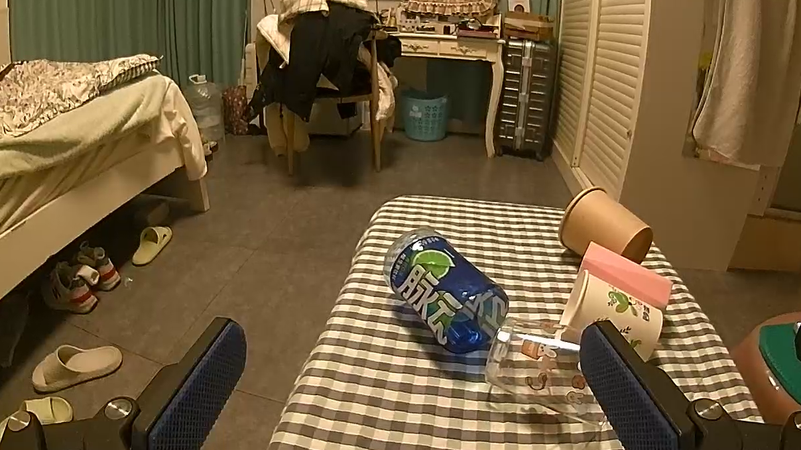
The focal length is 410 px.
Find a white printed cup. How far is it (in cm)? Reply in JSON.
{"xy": [594, 298], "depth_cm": 29.1}
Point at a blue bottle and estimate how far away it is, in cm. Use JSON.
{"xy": [454, 298], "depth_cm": 29.7}
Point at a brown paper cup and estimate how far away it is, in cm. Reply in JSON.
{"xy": [594, 217], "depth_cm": 42.1}
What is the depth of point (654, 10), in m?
0.97
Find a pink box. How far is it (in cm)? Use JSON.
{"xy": [601, 262], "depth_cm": 34.6}
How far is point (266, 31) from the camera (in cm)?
163.3
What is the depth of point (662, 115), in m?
1.10
